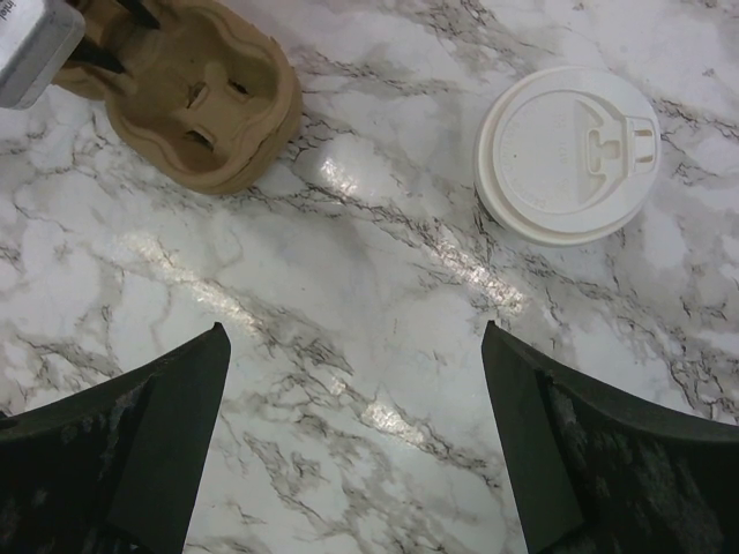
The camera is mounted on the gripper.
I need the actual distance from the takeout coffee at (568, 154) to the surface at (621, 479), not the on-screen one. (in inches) 7.2 inches
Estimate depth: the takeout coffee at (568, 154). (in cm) 21.7 centimeters
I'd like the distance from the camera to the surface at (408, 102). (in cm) 33.6 centimeters
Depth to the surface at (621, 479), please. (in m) 0.067 meters
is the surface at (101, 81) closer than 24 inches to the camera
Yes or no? yes
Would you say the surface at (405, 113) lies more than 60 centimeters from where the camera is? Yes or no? no
